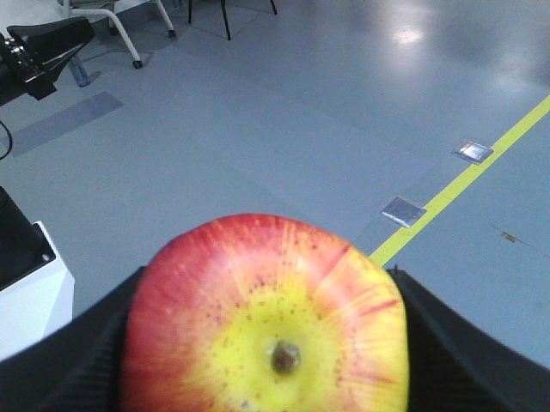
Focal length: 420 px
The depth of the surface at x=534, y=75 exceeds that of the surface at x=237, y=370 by 2.02 metres.
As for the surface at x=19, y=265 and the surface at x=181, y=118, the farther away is the surface at x=181, y=118.
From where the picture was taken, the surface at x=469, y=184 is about 1.62 metres away.
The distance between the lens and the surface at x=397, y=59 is 2.41 metres.
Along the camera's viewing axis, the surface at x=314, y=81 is 2.33 metres out.
